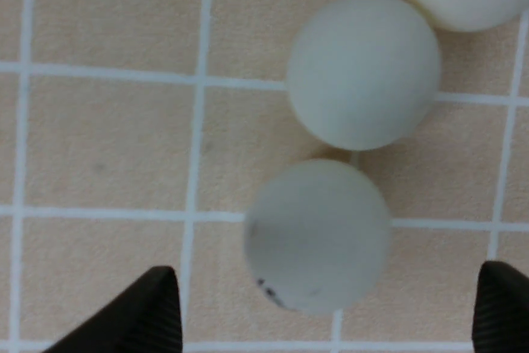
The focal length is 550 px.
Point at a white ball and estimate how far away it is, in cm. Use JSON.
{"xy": [364, 65], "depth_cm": 12.8}
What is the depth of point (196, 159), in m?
0.161
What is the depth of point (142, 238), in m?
0.161
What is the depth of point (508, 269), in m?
0.109
